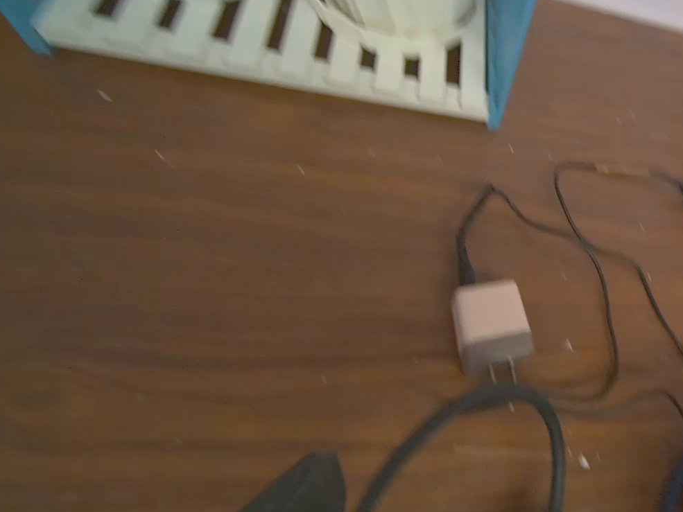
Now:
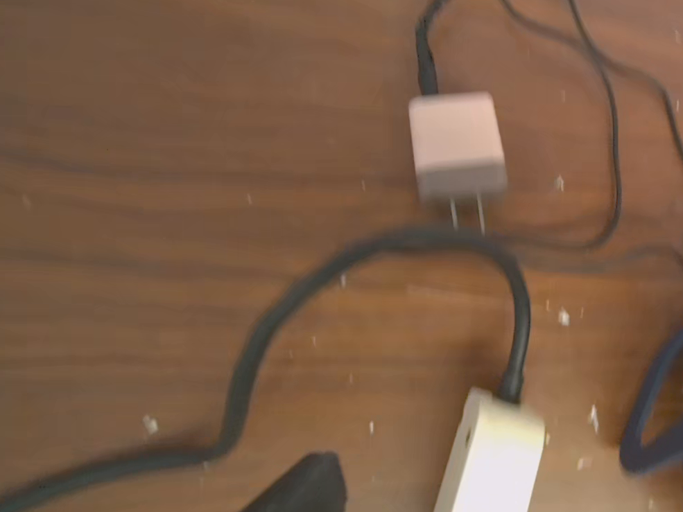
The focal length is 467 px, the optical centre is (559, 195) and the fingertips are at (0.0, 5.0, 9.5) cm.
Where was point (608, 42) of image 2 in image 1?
[593, 234]
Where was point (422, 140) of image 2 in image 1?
[468, 320]
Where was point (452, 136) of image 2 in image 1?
[490, 314]
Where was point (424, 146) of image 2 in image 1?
[470, 324]
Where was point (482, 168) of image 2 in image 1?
[514, 337]
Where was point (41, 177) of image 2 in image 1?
[159, 375]
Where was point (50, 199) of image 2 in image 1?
[160, 394]
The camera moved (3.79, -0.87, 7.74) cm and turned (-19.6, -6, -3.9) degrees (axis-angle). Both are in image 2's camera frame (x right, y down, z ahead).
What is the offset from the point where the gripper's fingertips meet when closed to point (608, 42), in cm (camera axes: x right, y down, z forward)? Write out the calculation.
Same point in image 1: (593, 234)
Lens distortion: small
With the camera's turn undone = (593, 234) rotated by (19.6, 6, 3.9) degrees = (648, 75)
Disparity in x = 648 - 608 = 40 px
Pixels from centre = 648 - 559 = 89 px
Depth = (focal length * move right - pixels from centre * move ahead) / disparity = (467 * 3.79 - 89 * 7.74) / 40 = (1769.93 - 688.86) / 40 = 1081.07 / 40 = 27.0 cm
Right of the camera: about 2.9 cm
Down from the camera: about -8.3 cm
From the fingertips = (right, down, depth) - fingertips = (2.9, -8.3, 27.0) - (0.0, 5.0, 9.5) = (2.9, -13.3, 17.5) cm
Is that point where the fingertips would close? no
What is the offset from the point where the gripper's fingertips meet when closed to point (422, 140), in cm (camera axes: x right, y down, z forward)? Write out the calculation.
Same point in image 1: (468, 320)
Lens distortion: small
With the camera's turn undone = (468, 320) rotated by (19.6, 6, 3.9) degrees = (518, 152)
Disparity in x = 518 - 422 = 96 px
Pixels from centre = 518 - 559 = -41 px
Depth = (focal length * move right - pixels from centre * move ahead) / disparity = (467 * 3.79 - (-41) * 7.74) / 96 = (1769.93 - (-317.34)) / 96 = 2087.27 / 96 = 21.7 cm
Right of the camera: about -6.4 cm
Down from the camera: about -2.4 cm
From the fingertips = (right, down, depth) - fingertips = (-6.4, -2.4, 21.7) - (0.0, 5.0, 9.5) = (-6.4, -7.4, 12.2) cm
Is that point where the fingertips would close? no
